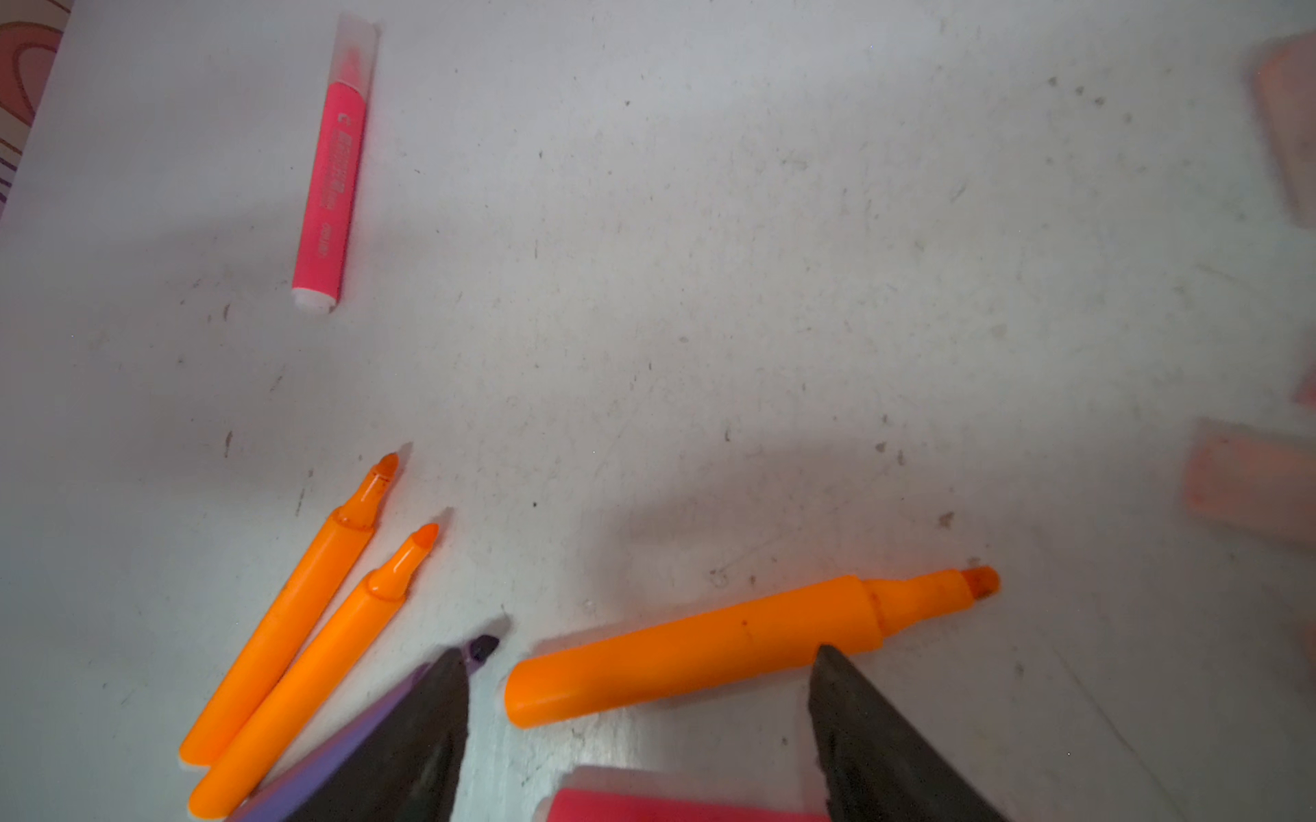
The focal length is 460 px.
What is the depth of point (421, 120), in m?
0.20
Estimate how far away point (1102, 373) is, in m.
0.10
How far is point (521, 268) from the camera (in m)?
0.17
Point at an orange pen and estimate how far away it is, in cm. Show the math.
Location: (724, 646)
Edges: (504, 698), (998, 579)
Apparent span = √((998 − 504)² + (698 − 579)²) = 508 px
Real span ≈ 12.2 cm
Distance from the camera = focal length × real span ÷ apparent span = 460 × 12.2 ÷ 508 = 11.0 cm
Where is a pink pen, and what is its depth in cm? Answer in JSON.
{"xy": [317, 275], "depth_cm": 19.2}
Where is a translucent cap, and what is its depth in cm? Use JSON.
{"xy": [358, 38], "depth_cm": 22.3}
